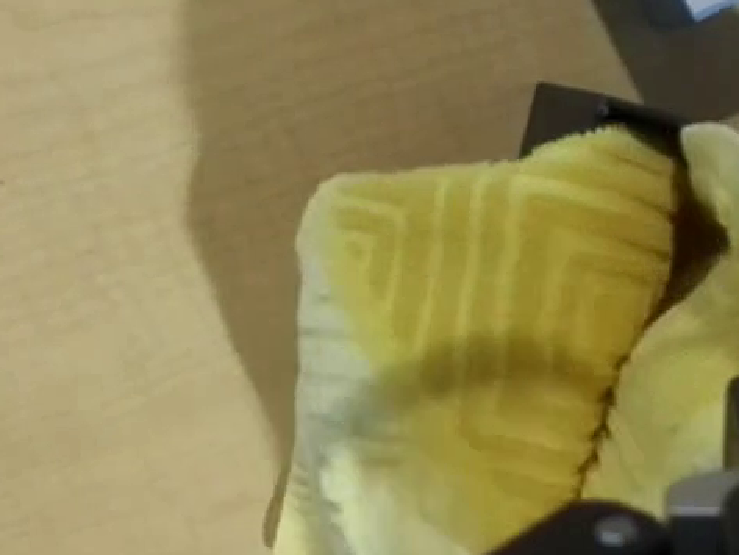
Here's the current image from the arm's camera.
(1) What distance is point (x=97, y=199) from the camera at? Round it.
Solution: I'd say 40 cm.
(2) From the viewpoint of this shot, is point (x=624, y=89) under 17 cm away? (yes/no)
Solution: No
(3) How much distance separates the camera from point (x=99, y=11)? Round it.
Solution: 39 cm.
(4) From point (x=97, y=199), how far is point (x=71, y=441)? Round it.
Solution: roughly 8 cm
